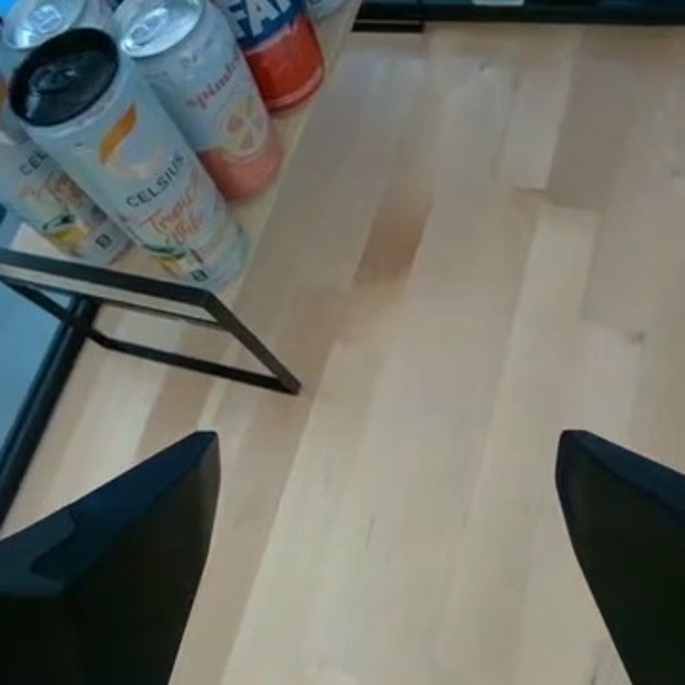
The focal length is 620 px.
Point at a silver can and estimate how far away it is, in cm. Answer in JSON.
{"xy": [84, 103], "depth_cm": 25.8}
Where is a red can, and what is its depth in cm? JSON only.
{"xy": [271, 58], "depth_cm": 38.0}
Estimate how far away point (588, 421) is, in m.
0.45
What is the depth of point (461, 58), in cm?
60.0
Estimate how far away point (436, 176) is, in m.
0.56
